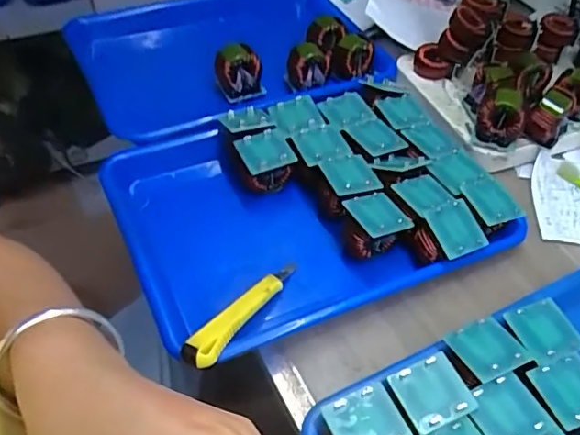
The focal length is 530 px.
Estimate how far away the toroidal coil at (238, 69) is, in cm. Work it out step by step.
Opposite edges: (235, 42), (235, 103)
Real size ≈ 6.7 cm
Size in the image = 103 − 42 = 61 px
Distance = focal length × real size / size in the image = 530 × 6.7 / 61 = 58.2 cm
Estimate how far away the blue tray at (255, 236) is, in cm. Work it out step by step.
Opposite edges: (171, 354), (526, 217)
Real size ≈ 34.4 cm
Size in the image = √((526 − 171)² + (354 − 217)²) = 381 px
Distance = focal length × real size / size in the image = 530 × 34.4 / 381 = 47.9 cm
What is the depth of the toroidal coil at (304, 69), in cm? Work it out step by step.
Opposite edges: (305, 41), (305, 91)
Real size ≈ 5.6 cm
Size in the image = 91 − 41 = 50 px
Distance = focal length × real size / size in the image = 530 × 5.6 / 50 = 59.4 cm
